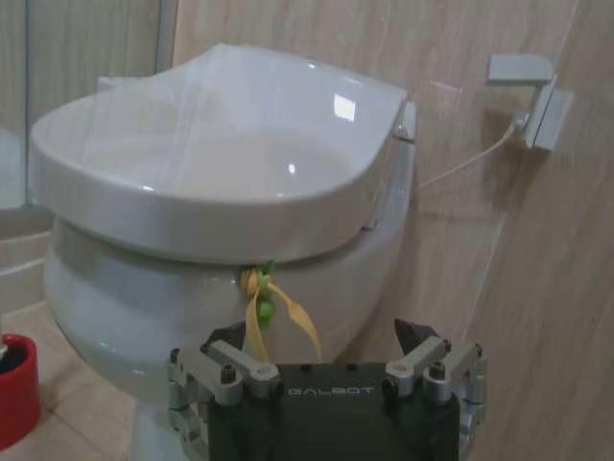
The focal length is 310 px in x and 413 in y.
viewer distance to point (370, 279) - 487 mm.
point (305, 44) distance from viewpoint - 906 mm.
point (156, 132) z-depth - 340 mm.
point (524, 443) observed depth - 468 mm.
point (25, 281) → point (305, 44) length - 895 mm.
point (403, 265) distance from lens - 901 mm.
